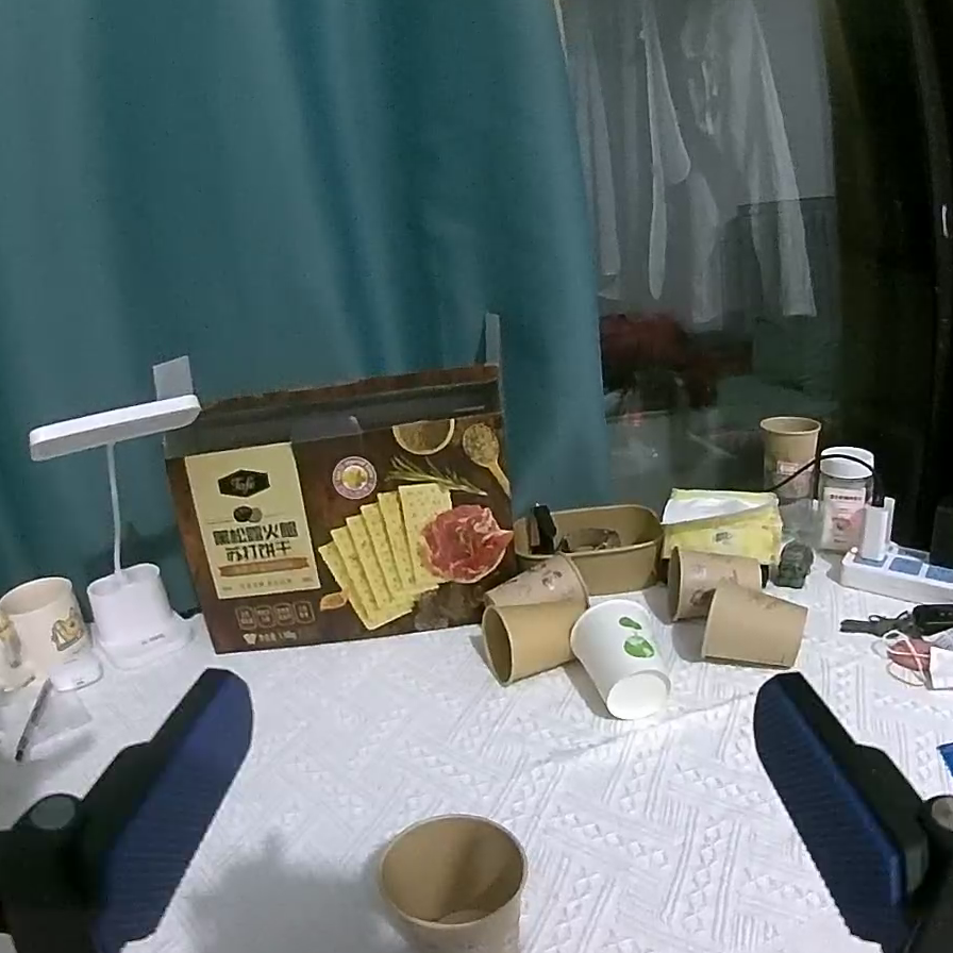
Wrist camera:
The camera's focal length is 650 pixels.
Leave the leftmost of the two items and take the other. Which one gets taken, the white cup @ 616,639 or the brown paper cup @ 450,879? Answer: the white cup
If you rotated the image a full 360 degrees, which side of the white cup @ 616,639 would the brown paper cup @ 450,879 be on, right or left? Answer: left
